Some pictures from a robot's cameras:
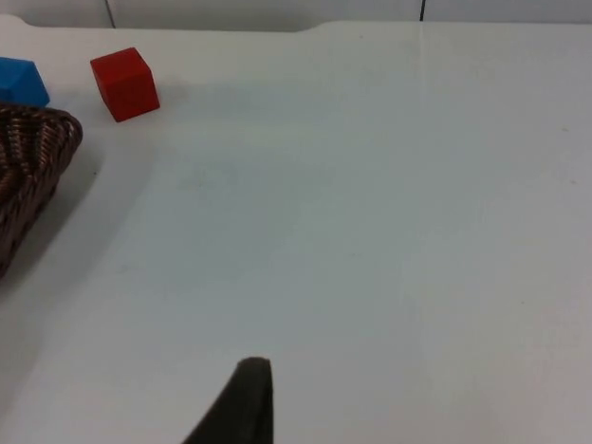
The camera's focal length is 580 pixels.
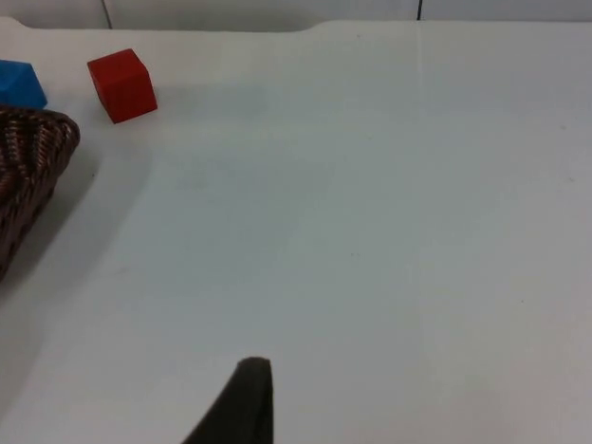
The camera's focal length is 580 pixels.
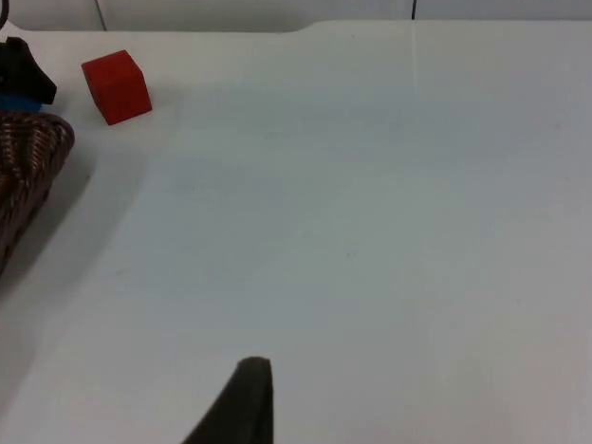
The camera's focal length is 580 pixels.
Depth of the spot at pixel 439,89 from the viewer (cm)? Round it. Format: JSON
{"value_cm": 63}
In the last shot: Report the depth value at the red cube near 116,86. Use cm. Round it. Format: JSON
{"value_cm": 59}
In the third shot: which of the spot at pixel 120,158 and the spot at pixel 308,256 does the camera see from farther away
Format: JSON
{"value": "spot at pixel 120,158"}
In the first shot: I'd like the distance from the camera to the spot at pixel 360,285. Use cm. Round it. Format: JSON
{"value_cm": 47}
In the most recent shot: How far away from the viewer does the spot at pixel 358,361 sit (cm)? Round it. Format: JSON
{"value_cm": 42}
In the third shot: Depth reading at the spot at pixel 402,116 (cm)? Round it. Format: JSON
{"value_cm": 61}
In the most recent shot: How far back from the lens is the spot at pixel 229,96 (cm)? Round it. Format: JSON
{"value_cm": 64}
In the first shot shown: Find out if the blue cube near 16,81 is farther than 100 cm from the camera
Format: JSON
{"value": false}
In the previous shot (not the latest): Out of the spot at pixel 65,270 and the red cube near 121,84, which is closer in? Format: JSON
{"value": "spot at pixel 65,270"}
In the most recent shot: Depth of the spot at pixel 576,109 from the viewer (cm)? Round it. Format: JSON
{"value_cm": 60}
